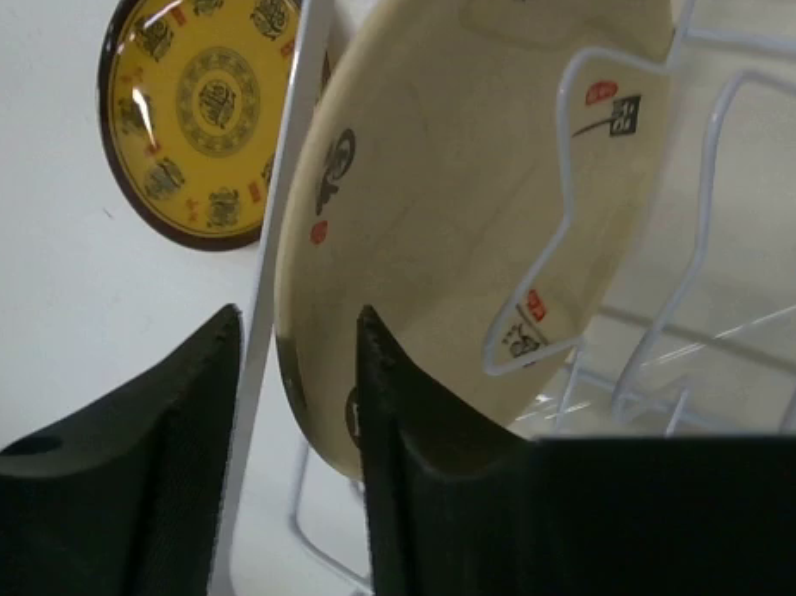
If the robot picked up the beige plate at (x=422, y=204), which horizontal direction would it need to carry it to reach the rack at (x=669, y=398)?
right
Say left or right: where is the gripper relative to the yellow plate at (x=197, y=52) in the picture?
right
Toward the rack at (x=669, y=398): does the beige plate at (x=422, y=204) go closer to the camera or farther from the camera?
farther
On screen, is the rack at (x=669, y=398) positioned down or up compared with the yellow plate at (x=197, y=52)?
down
